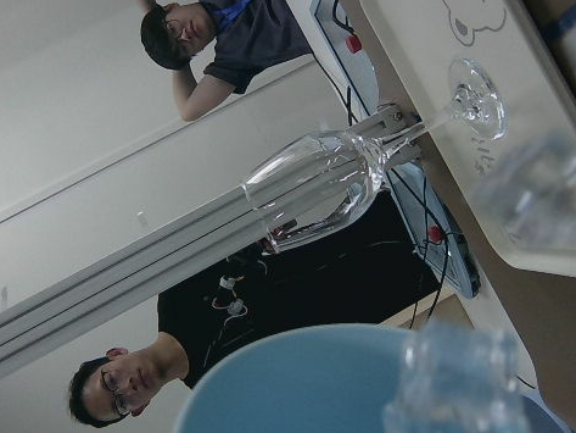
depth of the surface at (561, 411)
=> Roughly 63.4 centimeters
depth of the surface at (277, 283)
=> Roughly 134.2 centimeters
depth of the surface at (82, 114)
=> Roughly 250.4 centimeters
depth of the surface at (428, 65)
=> Roughly 49.2 centimeters
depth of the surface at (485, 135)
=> Roughly 45.0 centimeters
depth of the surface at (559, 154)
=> Roughly 36.8 centimeters
